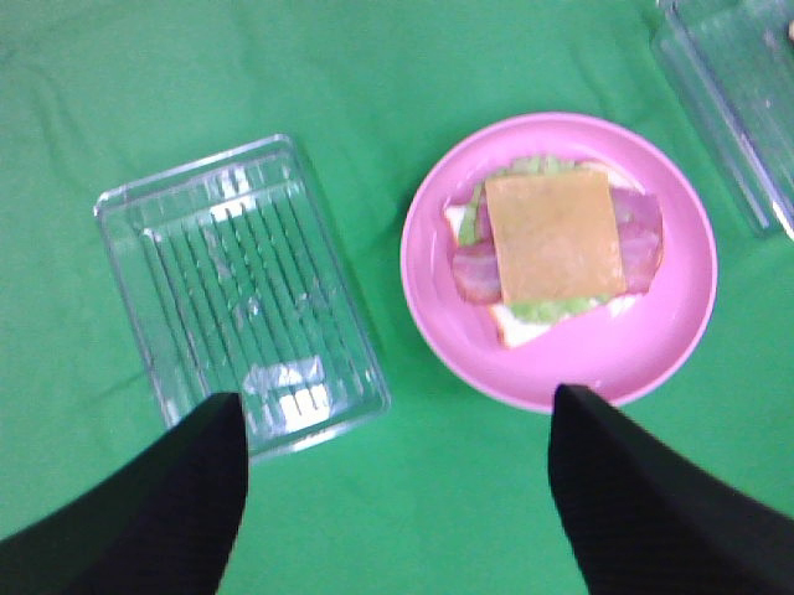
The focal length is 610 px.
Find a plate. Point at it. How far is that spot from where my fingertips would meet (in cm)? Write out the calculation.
Where the fingertips would meet: pixel (393, 431), depth ~ 12.1 cm
Plate: pixel (622, 353), depth ~ 42.3 cm
Ahead = object depth - fingertip depth = 42.3 - 12.1 = 30.2 cm
Right of the fingertips ~ 15.7 cm
Down from the fingertips ~ 2.6 cm
Total distance = sqrt(ahead**2 + right**2 + down**2) = sqrt(30.2**2 + 15.7**2 + 2.6**2) = 34.1 cm
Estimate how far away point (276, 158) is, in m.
0.445
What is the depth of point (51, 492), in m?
0.413
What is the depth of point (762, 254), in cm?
44.2
